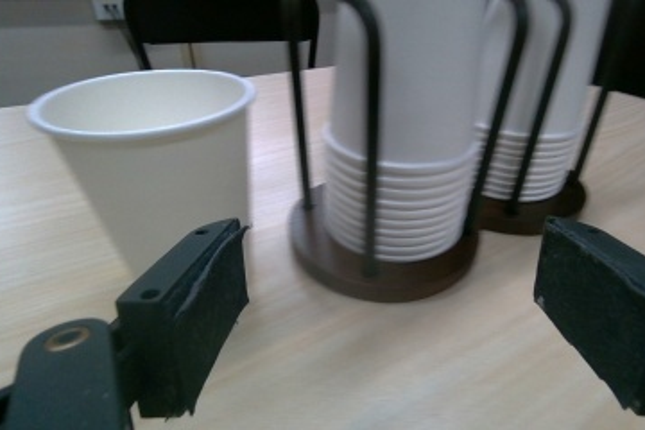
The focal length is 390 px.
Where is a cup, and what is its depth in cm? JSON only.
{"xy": [185, 183], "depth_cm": 14.2}
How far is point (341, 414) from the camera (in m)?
0.140
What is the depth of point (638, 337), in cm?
6.5
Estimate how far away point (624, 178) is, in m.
0.300
